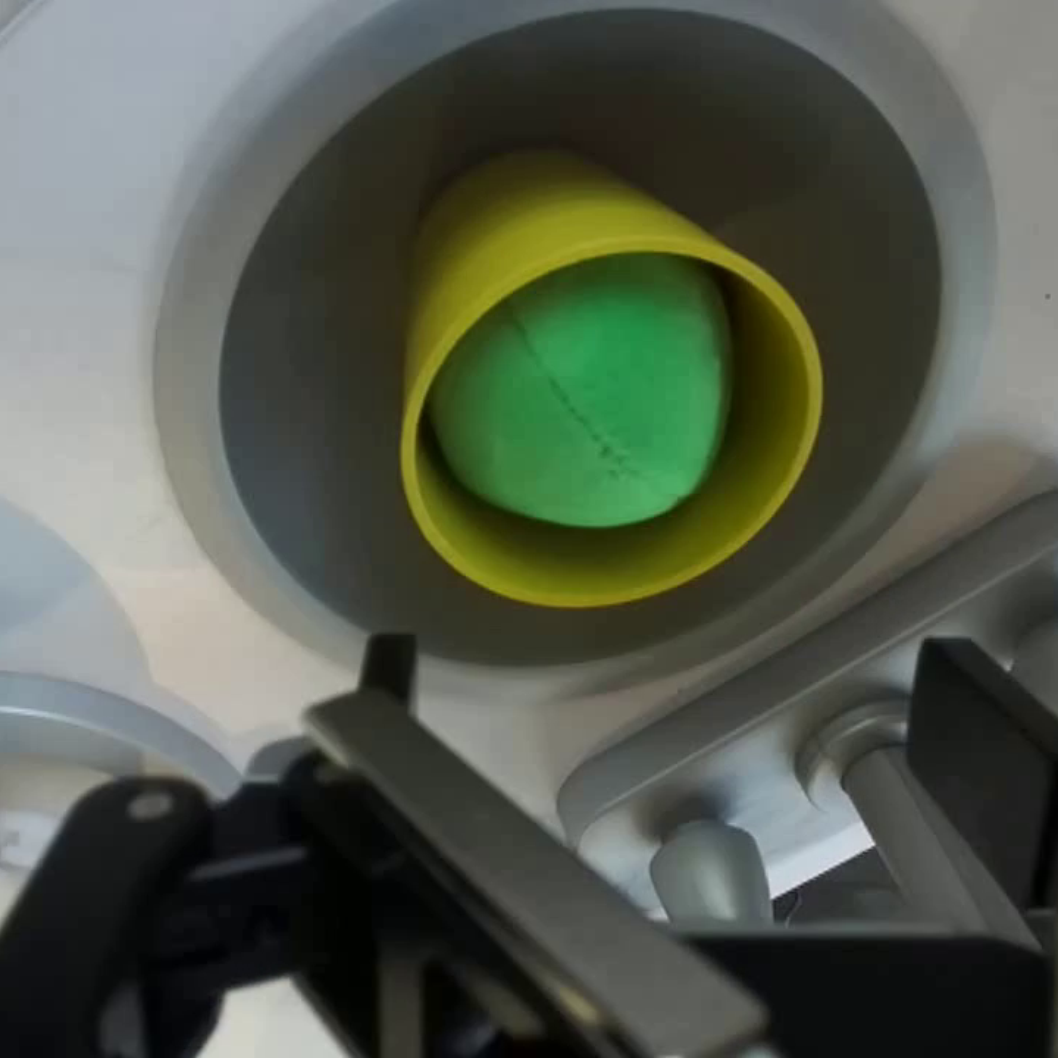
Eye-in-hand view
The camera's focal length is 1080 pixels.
What does the yellow cup at (534, 215) measure across?
Answer:
~73 mm
